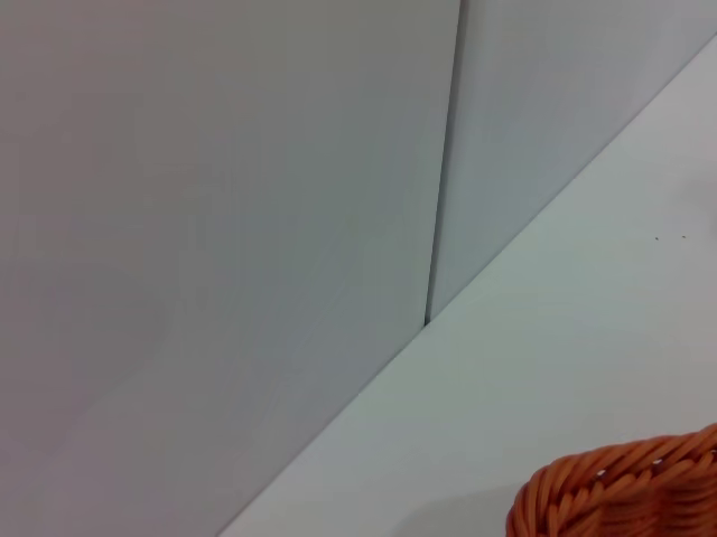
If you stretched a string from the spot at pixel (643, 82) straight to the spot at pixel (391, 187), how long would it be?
27.4 centimeters

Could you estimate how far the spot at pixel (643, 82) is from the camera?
43.9 centimeters

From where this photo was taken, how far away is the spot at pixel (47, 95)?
12.7 centimeters

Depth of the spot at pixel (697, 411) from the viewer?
31.5 centimeters

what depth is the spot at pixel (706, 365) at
33.3 centimeters

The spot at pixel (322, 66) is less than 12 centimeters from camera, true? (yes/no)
no

